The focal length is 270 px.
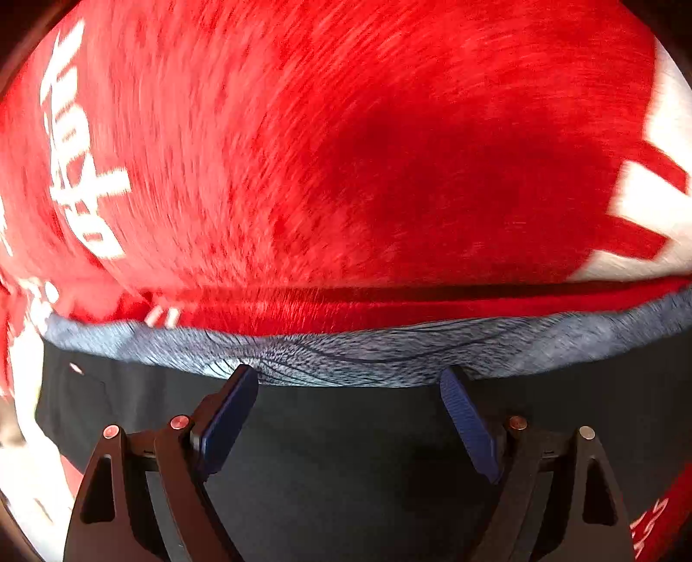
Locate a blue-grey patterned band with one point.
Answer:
(368, 355)

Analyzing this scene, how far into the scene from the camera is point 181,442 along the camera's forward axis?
60 millimetres

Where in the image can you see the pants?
(346,454)

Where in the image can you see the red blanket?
(346,151)

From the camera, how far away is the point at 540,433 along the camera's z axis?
60 mm
